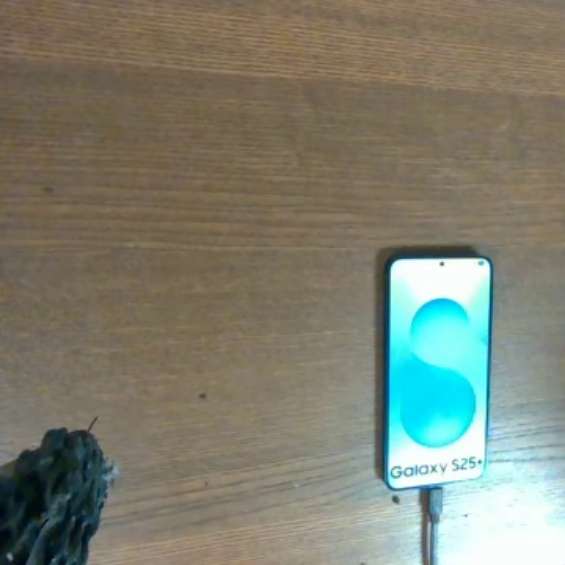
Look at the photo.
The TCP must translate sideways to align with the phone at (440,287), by 56 millimeters to the right.
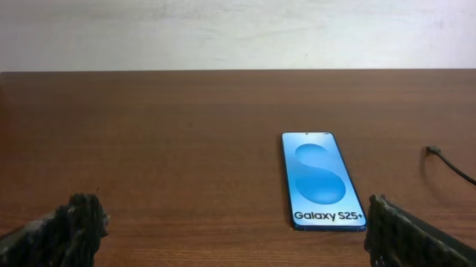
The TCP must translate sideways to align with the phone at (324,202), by 91 millimeters to the right.
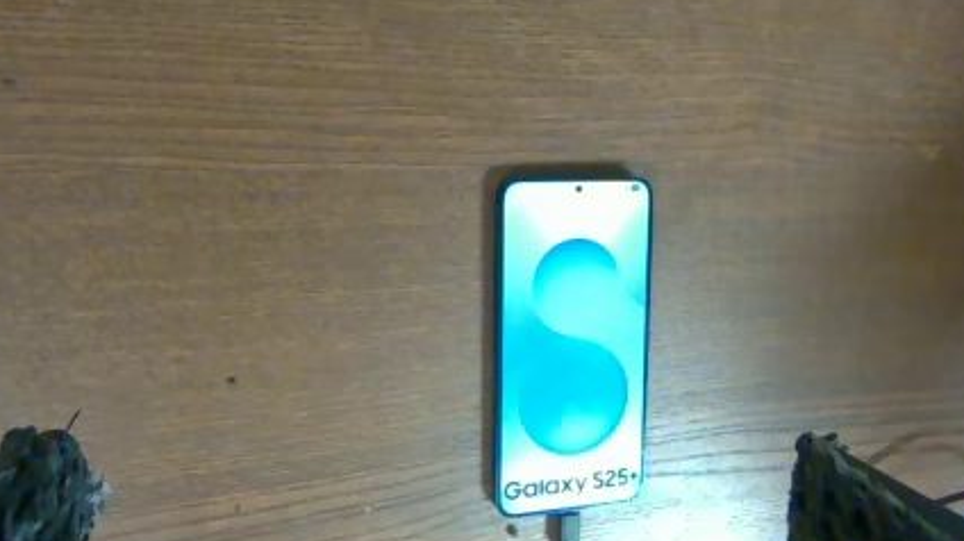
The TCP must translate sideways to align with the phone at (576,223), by 56 millimeters to the right.
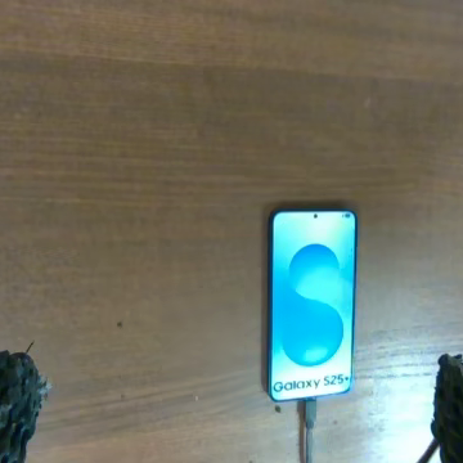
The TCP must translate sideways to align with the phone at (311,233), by 54 millimeters to the right.
